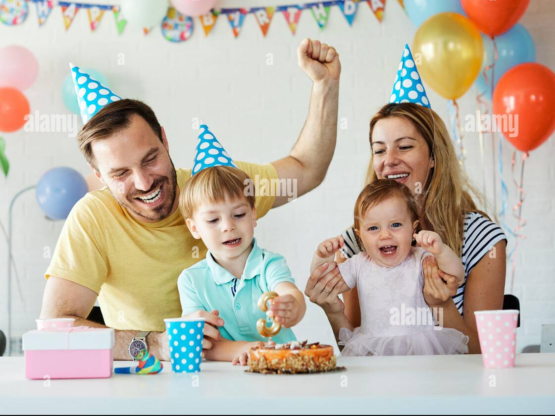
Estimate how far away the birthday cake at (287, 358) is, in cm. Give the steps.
Opposite edges: (247, 361), (336, 357)
Physical size: about 16.0 cm
Size in the image = sqrt((336 - 247)^2 + (361 - 357)^2) = 89 px
Focal length: about 660 px
Distance from the camera = focal length * physical size / size in the image = 660 * 16.0 / 89 = 118.7 cm
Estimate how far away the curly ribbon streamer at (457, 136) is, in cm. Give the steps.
Opposite edges: (451, 100), (461, 163)
Physical size: about 37.8 cm
Size in the image = sqrt((461 - 451)^2 + (163 - 100)^2) = 64 px
Distance from the camera = focal length * physical size / size in the image = 660 * 37.8 / 64 = 389.8 cm
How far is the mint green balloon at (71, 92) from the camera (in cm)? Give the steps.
Opposite edges: (97, 71), (65, 107)
Physical size: about 29.6 cm
Size in the image = sqrt((97 - 65)^2 + (107 - 71)^2) = 48 px
Distance from the camera = focal length * physical size / size in the image = 660 * 29.6 / 48 = 407.0 cm
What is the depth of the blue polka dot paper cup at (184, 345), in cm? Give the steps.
Opposite edges: (184, 318), (184, 372)
Physical size: about 10.4 cm
Size in the image = 372 - 318 = 54 px
Distance from the camera = focal length * physical size / size in the image = 660 * 10.4 / 54 = 127.1 cm
